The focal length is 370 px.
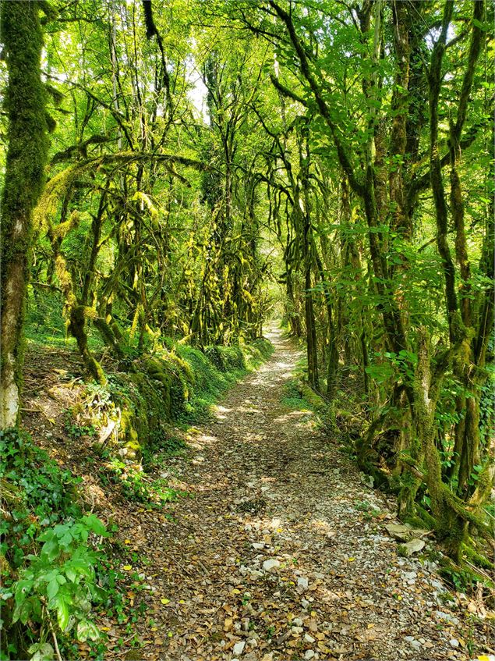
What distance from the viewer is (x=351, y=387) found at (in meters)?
12.0

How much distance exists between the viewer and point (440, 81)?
14.4 feet

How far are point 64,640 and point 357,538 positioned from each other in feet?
11.6

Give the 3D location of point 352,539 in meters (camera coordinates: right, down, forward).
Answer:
(1.38, 2.74, 4.78)

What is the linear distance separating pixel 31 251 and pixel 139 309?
433cm

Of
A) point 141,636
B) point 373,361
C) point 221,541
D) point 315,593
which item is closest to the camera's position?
point 141,636

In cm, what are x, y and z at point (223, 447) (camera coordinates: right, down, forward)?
(-52, 252, 786)

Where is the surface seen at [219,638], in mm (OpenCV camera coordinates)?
(-255, 2802, 3322)

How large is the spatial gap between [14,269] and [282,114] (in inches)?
454

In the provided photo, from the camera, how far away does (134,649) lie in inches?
121

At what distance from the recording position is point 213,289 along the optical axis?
14.8 m

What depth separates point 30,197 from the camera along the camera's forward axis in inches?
151

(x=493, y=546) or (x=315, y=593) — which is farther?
(x=493, y=546)

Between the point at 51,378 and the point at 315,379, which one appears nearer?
the point at 51,378

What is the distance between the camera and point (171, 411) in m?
8.45

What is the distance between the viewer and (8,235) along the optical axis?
145 inches

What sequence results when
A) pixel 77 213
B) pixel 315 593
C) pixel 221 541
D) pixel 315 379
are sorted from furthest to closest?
pixel 315 379 → pixel 77 213 → pixel 221 541 → pixel 315 593

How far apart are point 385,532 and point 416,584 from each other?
880 mm

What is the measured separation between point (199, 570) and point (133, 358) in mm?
4726

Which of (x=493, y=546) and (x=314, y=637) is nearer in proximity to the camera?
(x=314, y=637)

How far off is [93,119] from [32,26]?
38.6 ft

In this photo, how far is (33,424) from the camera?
14.9ft

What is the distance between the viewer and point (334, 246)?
43.7ft
